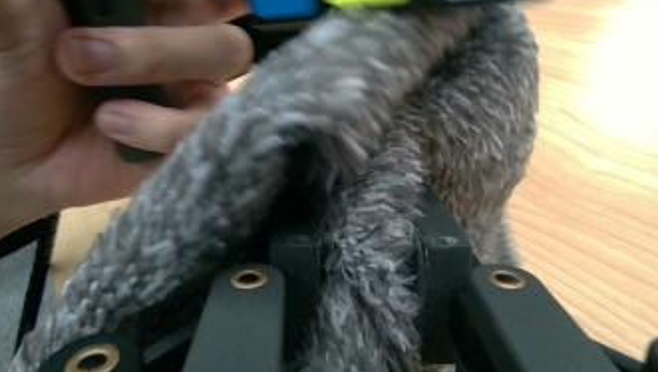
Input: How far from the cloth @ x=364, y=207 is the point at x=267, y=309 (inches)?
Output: about 1.0 inches
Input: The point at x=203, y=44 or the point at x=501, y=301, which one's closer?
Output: the point at x=501, y=301
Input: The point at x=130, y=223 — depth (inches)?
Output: about 3.1 inches
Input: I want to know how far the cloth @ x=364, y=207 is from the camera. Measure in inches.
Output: about 3.1 inches
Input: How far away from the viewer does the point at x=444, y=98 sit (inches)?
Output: about 3.6 inches
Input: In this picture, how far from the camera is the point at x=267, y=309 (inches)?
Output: about 2.5 inches
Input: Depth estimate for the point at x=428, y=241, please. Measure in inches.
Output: about 2.9 inches
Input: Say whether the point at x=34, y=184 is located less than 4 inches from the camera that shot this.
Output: nope
